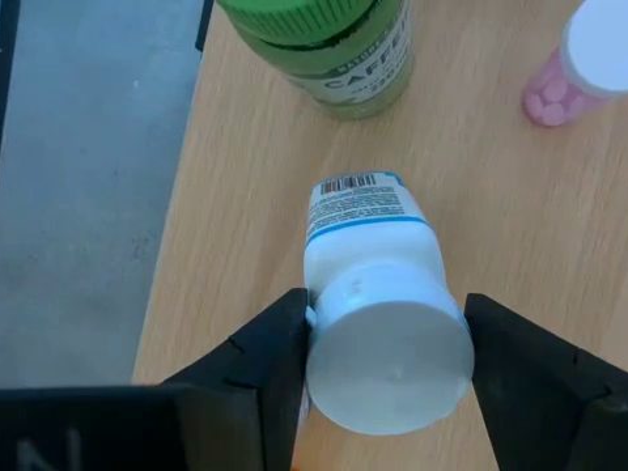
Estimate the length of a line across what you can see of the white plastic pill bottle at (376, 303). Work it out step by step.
Real size ≈ 3.2 cm
Endpoints: (311, 305), (454, 301)
Size in the image = √((454 - 311)² + (305 - 301)²) = 143 px
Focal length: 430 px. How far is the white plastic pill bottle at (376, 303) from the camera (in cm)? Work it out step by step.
Distance from the camera = focal length × real size / size in the image = 430 × 3.2 / 143 = 9.6 cm
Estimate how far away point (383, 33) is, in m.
0.116
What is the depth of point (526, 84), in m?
0.167
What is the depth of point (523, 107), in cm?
16.9
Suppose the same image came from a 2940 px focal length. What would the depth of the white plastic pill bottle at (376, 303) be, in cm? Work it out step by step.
Distance from the camera = focal length × real size / size in the image = 2940 × 3.2 / 143 = 65.8 cm
